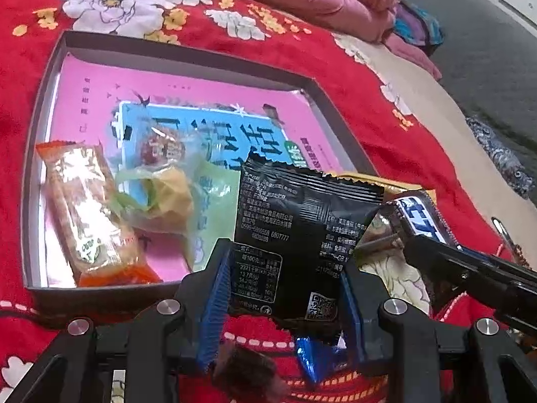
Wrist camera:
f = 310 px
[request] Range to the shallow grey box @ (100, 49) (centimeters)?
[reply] Looks like 23.7 centimeters.
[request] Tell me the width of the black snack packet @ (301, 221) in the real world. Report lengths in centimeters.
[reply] Probably around 4.0 centimeters.
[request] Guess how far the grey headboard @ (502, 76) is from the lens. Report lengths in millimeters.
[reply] 1221 millimeters or so.
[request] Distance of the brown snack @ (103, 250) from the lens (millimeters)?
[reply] Looks like 131 millimeters.
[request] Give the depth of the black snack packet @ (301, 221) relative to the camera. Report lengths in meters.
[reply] The black snack packet @ (301, 221) sits about 0.102 meters away.
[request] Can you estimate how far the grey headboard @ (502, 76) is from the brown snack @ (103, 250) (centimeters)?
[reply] Just about 167.5 centimeters.
